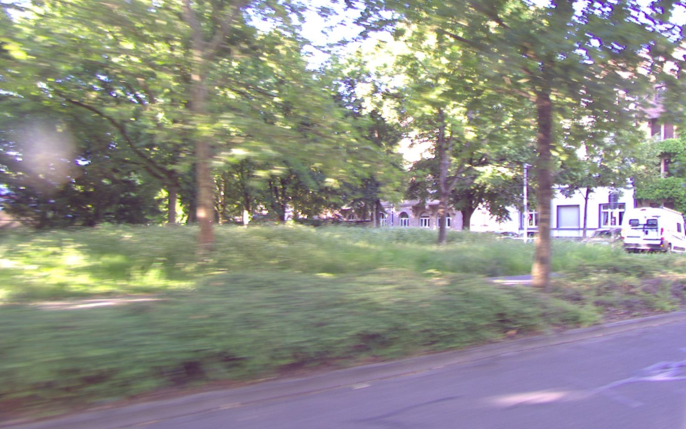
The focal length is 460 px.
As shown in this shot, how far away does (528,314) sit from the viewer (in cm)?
663

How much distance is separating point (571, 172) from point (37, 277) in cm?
2619

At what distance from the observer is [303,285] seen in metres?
6.01

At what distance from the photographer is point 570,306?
7.33m

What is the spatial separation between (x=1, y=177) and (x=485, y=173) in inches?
947

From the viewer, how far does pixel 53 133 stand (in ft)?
64.5

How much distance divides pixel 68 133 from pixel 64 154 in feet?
10.4

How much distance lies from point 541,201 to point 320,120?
608 centimetres

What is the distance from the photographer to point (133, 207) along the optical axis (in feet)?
76.4

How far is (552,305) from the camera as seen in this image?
707 cm

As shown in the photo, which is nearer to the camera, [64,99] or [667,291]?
[667,291]

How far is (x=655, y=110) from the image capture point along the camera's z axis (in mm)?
9459

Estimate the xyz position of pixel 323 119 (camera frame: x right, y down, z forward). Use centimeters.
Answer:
(-46, -218, 1096)

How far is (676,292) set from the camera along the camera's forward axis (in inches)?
364

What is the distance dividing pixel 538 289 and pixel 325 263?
5843mm

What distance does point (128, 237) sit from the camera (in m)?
13.7

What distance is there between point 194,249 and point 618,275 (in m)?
9.72

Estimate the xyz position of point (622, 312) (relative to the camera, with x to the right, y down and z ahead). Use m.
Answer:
(4.76, 1.60, 7.73)

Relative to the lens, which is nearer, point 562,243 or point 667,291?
point 667,291

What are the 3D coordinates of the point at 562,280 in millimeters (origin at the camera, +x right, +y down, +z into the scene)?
(4597, 1320, 9522)

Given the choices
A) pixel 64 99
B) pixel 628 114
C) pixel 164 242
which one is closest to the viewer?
pixel 628 114

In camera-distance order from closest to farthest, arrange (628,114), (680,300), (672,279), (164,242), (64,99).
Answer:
(628,114), (680,300), (672,279), (164,242), (64,99)

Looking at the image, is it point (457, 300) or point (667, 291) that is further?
point (667, 291)
